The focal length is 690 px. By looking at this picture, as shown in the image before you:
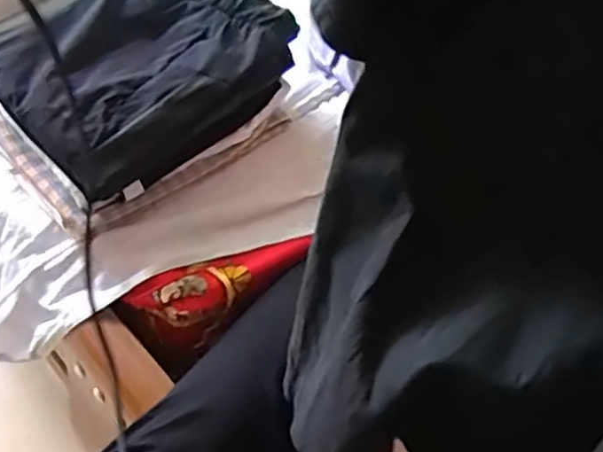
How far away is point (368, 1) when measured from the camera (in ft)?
1.305

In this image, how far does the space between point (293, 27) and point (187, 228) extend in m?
0.259

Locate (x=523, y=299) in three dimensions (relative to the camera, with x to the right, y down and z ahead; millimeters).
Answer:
(129, 43, 425)

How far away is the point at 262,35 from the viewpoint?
72.5cm

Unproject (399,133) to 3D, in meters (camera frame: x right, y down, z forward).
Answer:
(0.062, -0.061, 0.457)

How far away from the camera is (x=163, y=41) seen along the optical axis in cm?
72.4

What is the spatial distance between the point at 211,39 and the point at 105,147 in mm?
177

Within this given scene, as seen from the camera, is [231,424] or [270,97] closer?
[231,424]

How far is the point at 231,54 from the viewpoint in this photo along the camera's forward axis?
0.714 metres

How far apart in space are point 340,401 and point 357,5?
0.257 metres

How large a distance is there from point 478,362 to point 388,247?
8.9cm

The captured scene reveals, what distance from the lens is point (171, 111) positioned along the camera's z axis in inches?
26.28

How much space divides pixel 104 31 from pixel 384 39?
408 millimetres

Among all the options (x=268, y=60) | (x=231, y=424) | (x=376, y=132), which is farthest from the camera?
(x=268, y=60)

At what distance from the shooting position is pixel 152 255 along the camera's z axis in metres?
0.670

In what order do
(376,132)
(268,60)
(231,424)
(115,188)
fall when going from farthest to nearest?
(268,60), (115,188), (231,424), (376,132)

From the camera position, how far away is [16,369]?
1.032 meters

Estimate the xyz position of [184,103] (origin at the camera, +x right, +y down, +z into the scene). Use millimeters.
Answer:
(-119, -123, 674)

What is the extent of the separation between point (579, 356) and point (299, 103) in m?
0.510

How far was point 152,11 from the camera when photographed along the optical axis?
0.740 m

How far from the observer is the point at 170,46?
719 millimetres

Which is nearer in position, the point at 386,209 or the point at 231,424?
the point at 386,209
